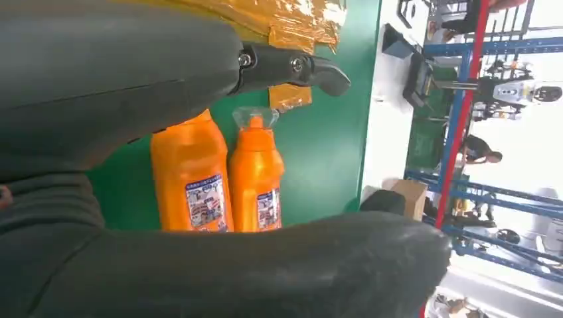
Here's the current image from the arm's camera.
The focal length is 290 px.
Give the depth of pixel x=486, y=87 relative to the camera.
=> about 132.8 inches
